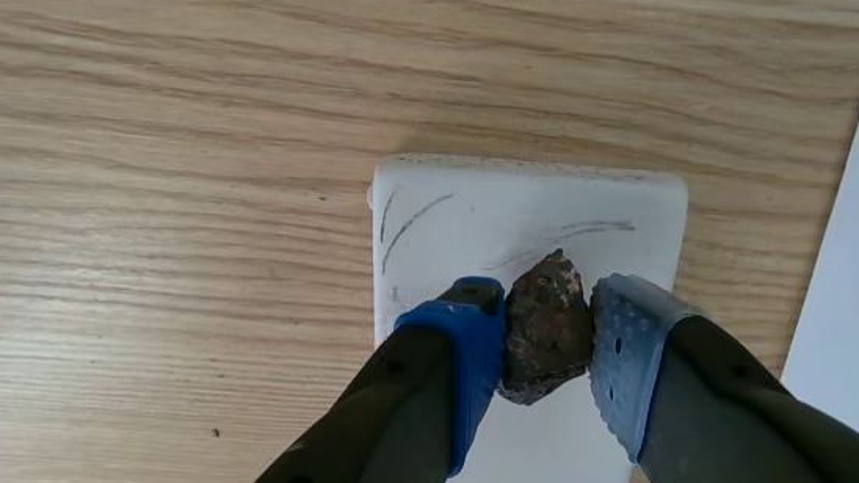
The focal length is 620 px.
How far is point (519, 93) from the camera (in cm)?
12.0
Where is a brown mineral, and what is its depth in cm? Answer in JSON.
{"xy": [546, 325], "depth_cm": 13.4}
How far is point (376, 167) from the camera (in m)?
0.119
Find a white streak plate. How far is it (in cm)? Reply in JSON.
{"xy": [502, 210], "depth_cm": 11.9}
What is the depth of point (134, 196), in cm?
12.9
